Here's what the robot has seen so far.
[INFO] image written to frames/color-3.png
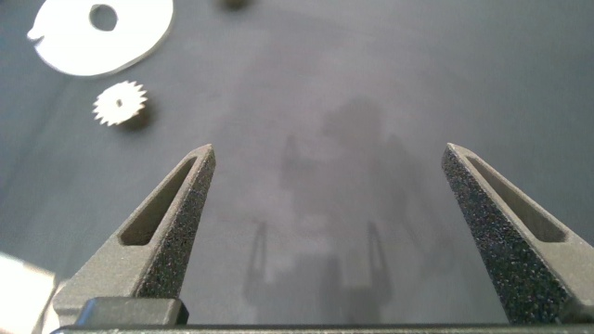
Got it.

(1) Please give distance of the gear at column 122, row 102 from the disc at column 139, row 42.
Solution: 3.2 in
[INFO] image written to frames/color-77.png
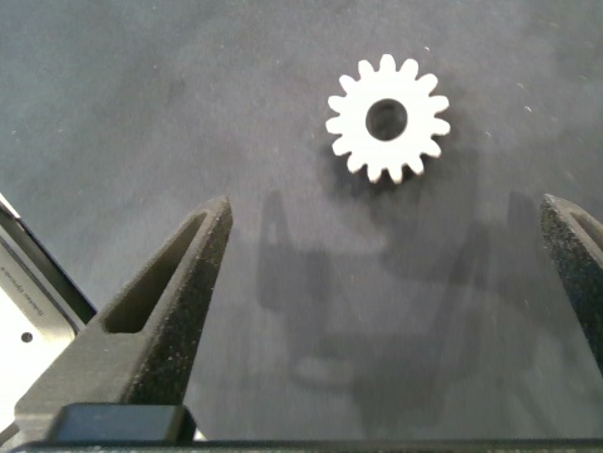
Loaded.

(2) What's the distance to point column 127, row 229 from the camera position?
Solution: 7.9 in
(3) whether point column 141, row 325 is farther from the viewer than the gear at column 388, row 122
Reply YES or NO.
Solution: NO
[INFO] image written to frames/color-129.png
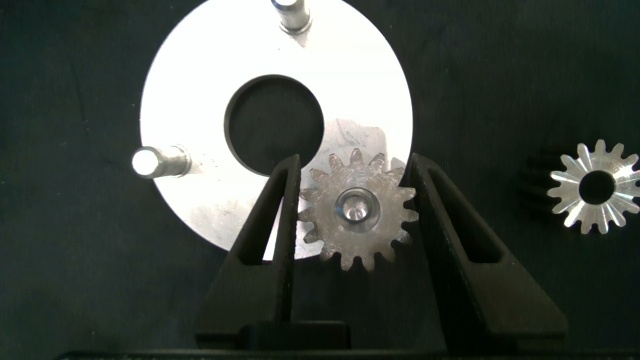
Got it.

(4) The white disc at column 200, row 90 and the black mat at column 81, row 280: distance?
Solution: 5.1 in
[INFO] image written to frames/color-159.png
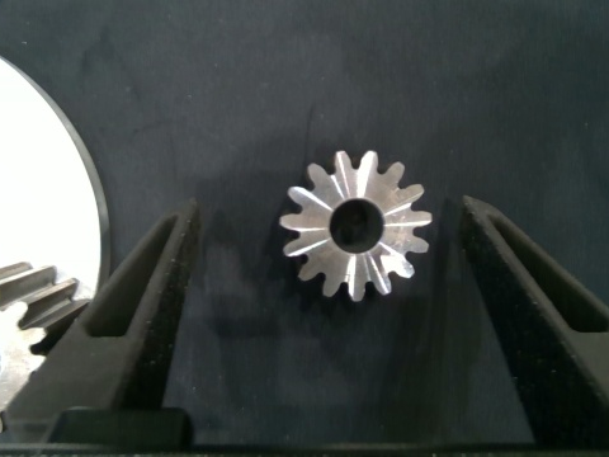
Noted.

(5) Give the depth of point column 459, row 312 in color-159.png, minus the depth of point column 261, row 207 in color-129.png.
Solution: 2.0 in
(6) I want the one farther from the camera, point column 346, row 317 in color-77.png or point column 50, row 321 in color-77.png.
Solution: point column 50, row 321 in color-77.png
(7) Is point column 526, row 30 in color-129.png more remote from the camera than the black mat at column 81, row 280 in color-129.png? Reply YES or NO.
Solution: NO
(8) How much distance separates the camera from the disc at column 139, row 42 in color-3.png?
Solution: 12.9 in
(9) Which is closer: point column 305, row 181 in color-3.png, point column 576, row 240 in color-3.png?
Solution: point column 576, row 240 in color-3.png
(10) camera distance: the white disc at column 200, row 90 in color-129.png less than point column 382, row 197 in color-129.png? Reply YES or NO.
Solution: NO
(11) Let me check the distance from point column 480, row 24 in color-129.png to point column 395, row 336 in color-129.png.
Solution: 6.6 in
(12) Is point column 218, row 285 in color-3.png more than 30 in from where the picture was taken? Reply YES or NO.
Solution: NO
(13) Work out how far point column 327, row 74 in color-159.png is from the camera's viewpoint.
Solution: 5.2 in
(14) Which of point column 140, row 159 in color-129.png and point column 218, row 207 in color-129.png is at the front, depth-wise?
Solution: point column 140, row 159 in color-129.png
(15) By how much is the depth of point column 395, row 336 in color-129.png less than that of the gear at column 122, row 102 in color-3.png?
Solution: 4.6 in
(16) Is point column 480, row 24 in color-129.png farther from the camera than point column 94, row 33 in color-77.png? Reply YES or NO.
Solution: NO
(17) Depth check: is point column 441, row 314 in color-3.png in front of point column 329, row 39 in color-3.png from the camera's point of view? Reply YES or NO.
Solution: YES
